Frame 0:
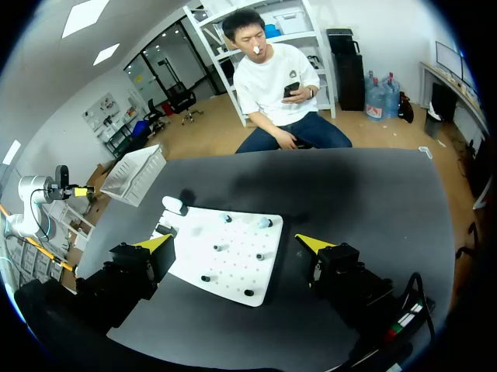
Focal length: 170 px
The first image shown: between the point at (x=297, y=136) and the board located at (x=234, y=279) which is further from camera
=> The point at (x=297, y=136).
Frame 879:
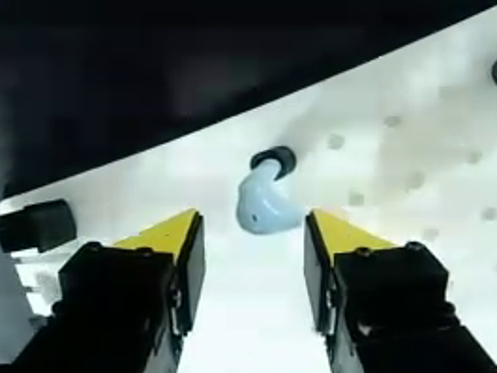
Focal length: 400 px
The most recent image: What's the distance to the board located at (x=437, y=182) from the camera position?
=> 0.11 m.
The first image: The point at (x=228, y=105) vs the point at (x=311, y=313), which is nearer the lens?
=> The point at (x=311, y=313).
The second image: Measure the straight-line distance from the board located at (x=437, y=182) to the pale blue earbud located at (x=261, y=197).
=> 0.05 m.
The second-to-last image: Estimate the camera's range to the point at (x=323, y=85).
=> 1.49 m.
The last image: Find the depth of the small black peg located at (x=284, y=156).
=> 0.13 m.
